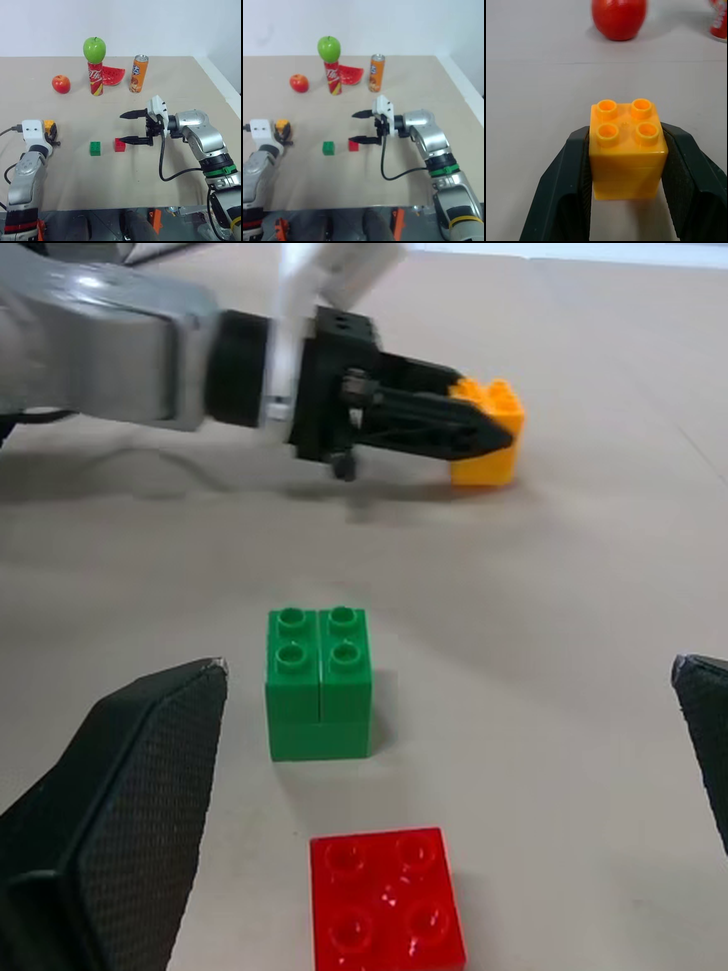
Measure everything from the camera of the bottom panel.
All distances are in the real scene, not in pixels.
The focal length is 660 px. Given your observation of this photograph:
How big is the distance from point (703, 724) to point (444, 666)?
16.4 centimetres

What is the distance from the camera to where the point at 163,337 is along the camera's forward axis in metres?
0.273

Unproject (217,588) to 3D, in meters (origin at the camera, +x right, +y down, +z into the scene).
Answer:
(-0.061, -0.008, 0.277)

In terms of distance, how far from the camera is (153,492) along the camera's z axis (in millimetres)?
325

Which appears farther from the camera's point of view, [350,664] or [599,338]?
[599,338]

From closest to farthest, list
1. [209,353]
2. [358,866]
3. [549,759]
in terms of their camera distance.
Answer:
1. [358,866]
2. [549,759]
3. [209,353]

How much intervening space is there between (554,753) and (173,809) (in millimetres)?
177

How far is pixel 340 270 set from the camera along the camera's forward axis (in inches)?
11.15

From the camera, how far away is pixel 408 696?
0.245 metres

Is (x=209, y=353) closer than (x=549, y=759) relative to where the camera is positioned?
No

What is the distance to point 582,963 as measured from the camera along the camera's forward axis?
0.579 feet

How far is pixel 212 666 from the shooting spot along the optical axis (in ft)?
0.322

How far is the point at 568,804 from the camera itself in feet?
0.701

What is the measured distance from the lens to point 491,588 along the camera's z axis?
290mm

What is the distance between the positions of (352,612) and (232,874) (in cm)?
8.6

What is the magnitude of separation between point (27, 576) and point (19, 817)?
241mm

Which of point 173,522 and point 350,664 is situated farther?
point 173,522

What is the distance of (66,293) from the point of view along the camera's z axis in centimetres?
26.4

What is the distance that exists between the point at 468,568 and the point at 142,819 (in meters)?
0.242

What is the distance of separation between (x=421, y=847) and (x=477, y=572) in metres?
0.157

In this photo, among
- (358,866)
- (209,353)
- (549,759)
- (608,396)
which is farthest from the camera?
(608,396)

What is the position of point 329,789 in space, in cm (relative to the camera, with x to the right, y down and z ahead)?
(-1.1, 6.0, 21.6)

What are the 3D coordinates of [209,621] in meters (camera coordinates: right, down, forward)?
(-0.061, 0.006, 0.264)
